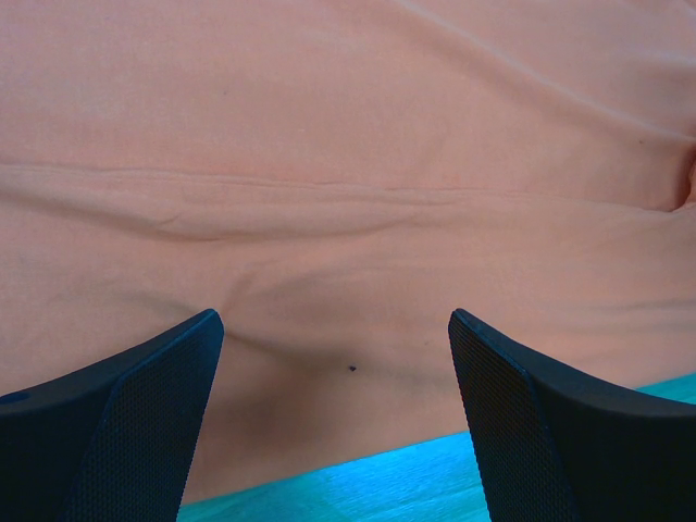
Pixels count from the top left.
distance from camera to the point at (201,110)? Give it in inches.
around 7.2in
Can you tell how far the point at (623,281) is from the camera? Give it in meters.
around 0.251m
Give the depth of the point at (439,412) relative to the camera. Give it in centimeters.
around 20.1cm
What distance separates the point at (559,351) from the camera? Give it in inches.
around 9.0in
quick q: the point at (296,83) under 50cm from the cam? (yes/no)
yes
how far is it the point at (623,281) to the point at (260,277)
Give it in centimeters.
around 21.3cm
